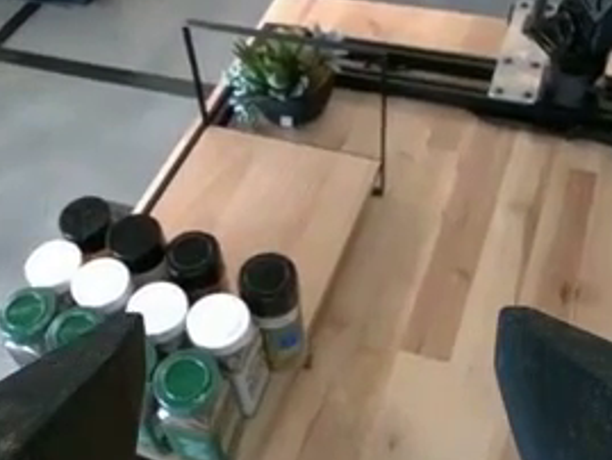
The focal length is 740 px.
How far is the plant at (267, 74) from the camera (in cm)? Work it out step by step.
Actual size ≈ 12.1 cm
Endpoints: (230, 88), (333, 52)
Size in pixels = √((333 − 230)² + (88 − 52)²) = 109 px
Depth = focal length × actual size ÷ size in pixels = 740 × 12.1 ÷ 109 = 82.1 cm
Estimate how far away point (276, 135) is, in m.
0.854
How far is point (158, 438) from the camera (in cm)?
54.3
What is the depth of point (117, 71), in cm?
231.9
